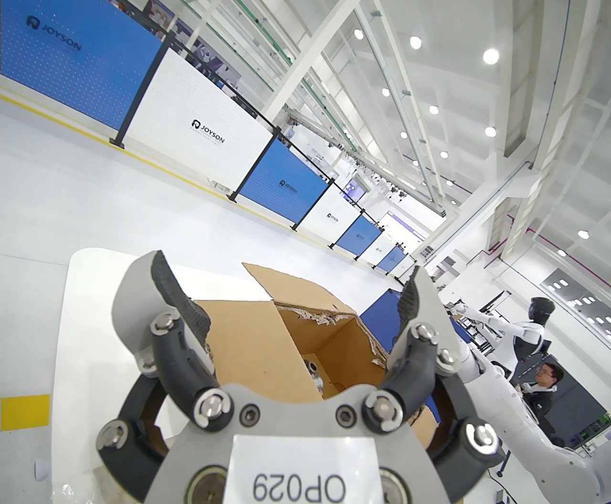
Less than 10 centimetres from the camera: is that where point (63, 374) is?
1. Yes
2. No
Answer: 2. No
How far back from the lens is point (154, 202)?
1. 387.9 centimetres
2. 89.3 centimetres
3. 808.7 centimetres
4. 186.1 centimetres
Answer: 4. 186.1 centimetres
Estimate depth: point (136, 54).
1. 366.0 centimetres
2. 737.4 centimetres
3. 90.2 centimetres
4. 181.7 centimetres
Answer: 4. 181.7 centimetres
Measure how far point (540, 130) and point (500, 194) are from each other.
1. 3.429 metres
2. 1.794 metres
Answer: 2. 1.794 metres
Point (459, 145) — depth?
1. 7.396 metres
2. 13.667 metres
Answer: 1. 7.396 metres
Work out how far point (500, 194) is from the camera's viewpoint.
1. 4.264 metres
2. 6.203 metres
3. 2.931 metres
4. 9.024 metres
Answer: 2. 6.203 metres
